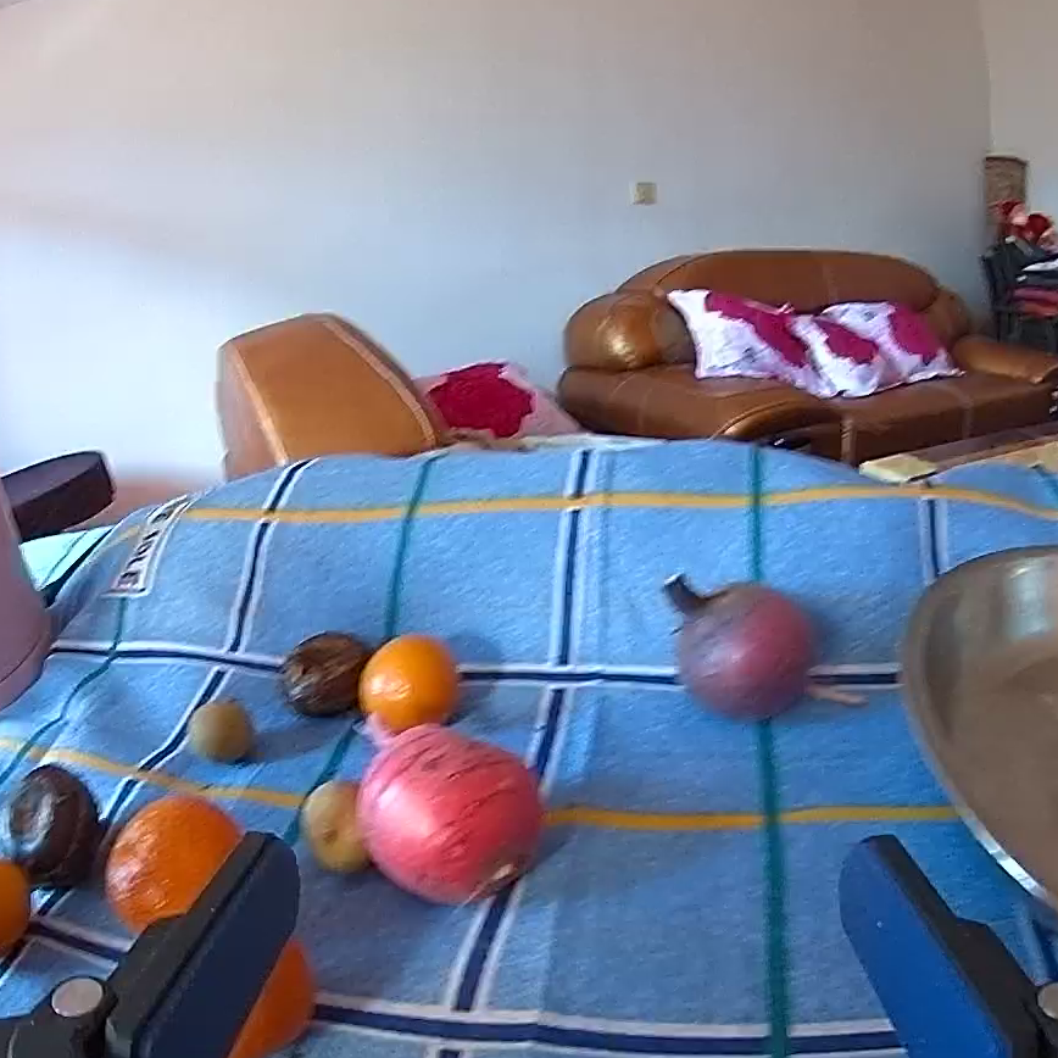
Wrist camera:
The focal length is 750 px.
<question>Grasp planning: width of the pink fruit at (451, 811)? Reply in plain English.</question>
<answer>The true width of the pink fruit at (451, 811) is 5.0cm.</answer>
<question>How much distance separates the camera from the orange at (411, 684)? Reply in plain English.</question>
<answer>The range from the camera to the orange at (411, 684) is 26.4cm.</answer>
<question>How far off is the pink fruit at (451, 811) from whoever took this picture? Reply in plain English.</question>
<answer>The distance between the lens and the pink fruit at (451, 811) is 18.4cm.</answer>
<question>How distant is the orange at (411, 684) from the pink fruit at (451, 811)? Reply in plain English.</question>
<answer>The pink fruit at (451, 811) and the orange at (411, 684) are 8.8cm apart.</answer>
